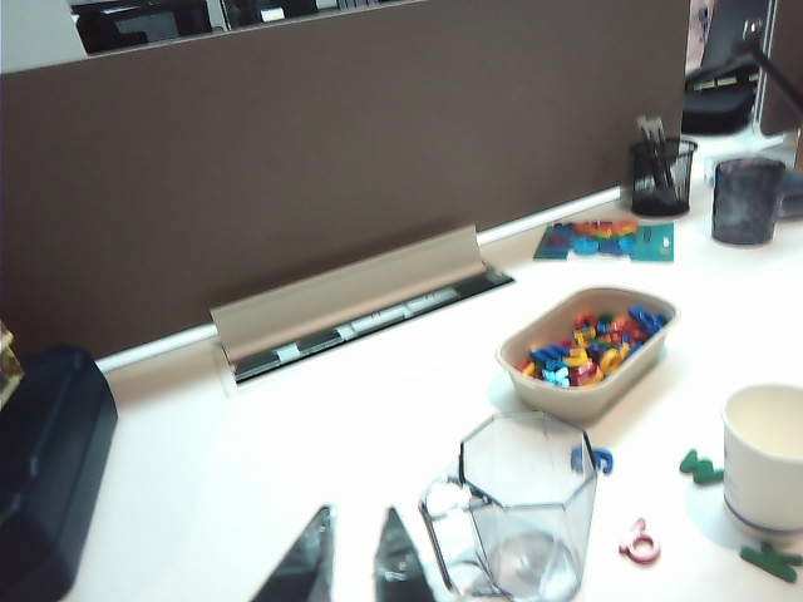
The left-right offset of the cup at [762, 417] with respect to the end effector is ten inches right.
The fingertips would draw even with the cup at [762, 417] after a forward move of nine inches.
